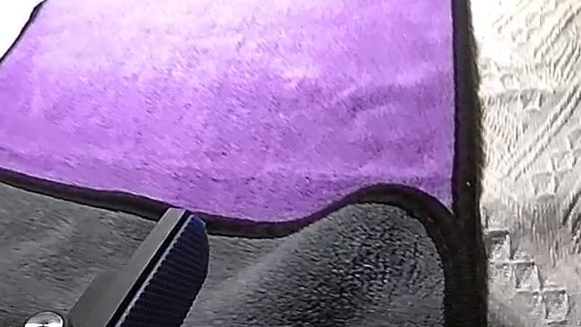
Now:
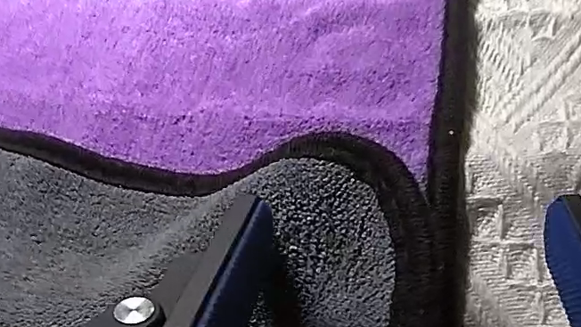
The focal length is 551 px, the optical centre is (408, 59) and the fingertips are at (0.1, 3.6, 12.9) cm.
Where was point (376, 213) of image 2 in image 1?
[426, 239]
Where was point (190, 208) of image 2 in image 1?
[272, 247]
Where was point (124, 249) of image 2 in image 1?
[221, 280]
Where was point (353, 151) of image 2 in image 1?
[404, 196]
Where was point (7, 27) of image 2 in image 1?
[69, 100]
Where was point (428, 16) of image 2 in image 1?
[442, 95]
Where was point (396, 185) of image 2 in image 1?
[439, 219]
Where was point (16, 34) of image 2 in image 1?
[80, 107]
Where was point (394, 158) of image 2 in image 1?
[434, 200]
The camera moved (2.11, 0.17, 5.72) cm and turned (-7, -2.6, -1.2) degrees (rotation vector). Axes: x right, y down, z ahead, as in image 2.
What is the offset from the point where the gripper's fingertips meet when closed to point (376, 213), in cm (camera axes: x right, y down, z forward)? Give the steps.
In image 1: (426, 239)
Lens distortion: small
With the camera's turn undone = (426, 239) rotated by (7, 2.6, 1.2) degrees = (447, 168)
Parallax in x = 447 - 376 = 71 px
Pixels from centre = 447 - 408 = 39 px
Depth = (focal length * move right - pixels from centre * move ahead) / parallax = (551 * 2.11 - 39 * 5.72) / 71 = (1162.61 - 223.08) / 71 = 939.53 / 71 = 13.2 cm
Right of the camera = (x - centre x) * depth / focal length = (376 - 408) * 13.2 / 551 = -0.8 cm
Down from the camera = (y - centre y) * depth / focal length = (213 - 59) * 13.2 / 551 = 3.7 cm
Offset = (right, down, depth) - fingertips = (-0.8, 3.7, 13.2) - (0.1, 3.6, 12.9) = (-0.9, 0.1, 0.3) cm
Between the fingers? yes
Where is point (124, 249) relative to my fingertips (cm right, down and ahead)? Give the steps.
In image 1: (221, 280)
Lens distortion: too large to triangulate
Estimated depth ~ 14.0 cm
Right of the camera ~ -8.4 cm
Down from the camera ~ 5.6 cm
Offset = (right, down, depth) - fingertips = (-8.4, 5.6, 14.0) - (0.1, 3.6, 12.9) = (-8.5, 2.0, 1.1) cm
Between the fingers? no
